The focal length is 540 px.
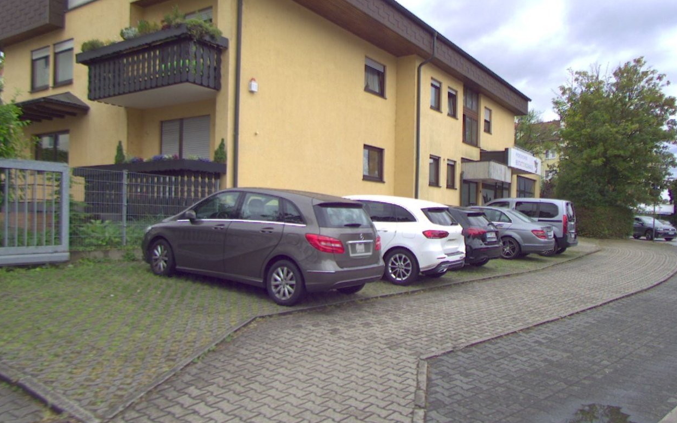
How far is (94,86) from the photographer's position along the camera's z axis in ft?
45.5

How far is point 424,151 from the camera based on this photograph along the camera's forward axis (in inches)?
770

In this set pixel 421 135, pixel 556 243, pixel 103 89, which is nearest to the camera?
pixel 103 89

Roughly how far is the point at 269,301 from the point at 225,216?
5.16ft

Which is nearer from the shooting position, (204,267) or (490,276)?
(204,267)

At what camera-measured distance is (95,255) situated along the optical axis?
9.92m

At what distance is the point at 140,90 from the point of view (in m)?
13.1

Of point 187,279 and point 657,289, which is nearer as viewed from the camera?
point 187,279

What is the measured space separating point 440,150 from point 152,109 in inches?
418

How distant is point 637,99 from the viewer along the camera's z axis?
30.9m

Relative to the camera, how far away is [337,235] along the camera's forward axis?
7307 mm

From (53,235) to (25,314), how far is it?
15.1ft

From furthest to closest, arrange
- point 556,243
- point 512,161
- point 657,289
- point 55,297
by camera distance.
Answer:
point 512,161
point 556,243
point 657,289
point 55,297

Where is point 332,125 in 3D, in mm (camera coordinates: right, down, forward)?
(-170, -2472, 16112)

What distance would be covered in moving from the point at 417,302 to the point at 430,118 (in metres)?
13.0

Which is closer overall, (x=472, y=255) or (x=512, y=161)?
(x=472, y=255)

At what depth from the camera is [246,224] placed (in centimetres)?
792

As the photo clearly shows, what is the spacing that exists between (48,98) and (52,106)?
248mm

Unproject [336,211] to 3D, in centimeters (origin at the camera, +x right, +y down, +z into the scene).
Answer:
(-3, -1, 783)

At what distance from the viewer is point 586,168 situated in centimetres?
3201

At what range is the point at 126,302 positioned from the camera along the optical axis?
22.1ft

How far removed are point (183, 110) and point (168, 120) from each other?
0.77 metres

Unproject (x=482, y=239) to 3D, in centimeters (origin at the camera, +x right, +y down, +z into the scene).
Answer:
(322, 59, 1213)
